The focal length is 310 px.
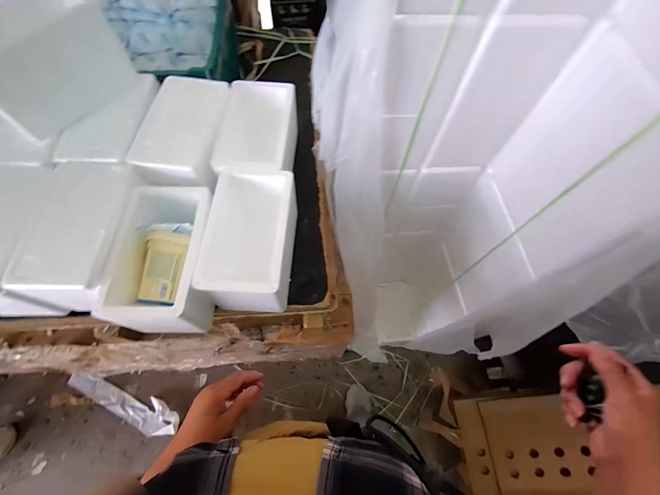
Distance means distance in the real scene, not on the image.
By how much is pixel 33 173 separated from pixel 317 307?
618 mm

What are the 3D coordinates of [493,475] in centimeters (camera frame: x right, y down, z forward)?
(54.4, 76.0, 103.4)

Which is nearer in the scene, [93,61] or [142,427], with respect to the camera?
[93,61]

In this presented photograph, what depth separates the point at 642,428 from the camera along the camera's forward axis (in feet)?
0.981

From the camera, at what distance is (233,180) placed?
0.619 meters

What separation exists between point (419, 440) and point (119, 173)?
139.8cm

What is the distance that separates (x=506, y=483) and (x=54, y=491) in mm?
1604

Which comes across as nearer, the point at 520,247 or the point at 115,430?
the point at 520,247

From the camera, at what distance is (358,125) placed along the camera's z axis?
49.8 cm

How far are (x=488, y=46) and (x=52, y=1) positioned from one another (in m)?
0.764

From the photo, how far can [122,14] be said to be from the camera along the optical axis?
85.7cm

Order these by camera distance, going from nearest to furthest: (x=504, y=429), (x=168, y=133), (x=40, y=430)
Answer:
(x=168, y=133)
(x=504, y=429)
(x=40, y=430)

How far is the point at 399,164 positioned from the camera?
66.0 centimetres

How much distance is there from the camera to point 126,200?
58.3cm

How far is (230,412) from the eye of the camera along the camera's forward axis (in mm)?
422

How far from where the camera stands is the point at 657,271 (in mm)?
411

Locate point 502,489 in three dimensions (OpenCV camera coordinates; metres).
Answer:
(0.565, 0.792, 1.016)

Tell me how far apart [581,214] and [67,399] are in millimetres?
1759

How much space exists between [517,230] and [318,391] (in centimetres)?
104.0

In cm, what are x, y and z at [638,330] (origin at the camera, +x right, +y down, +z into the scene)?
(44.3, 11.9, 44.7)

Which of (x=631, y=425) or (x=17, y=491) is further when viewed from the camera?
(x=17, y=491)

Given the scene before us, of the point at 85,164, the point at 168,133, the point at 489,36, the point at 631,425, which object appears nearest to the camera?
the point at 631,425

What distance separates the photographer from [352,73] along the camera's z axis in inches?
17.21
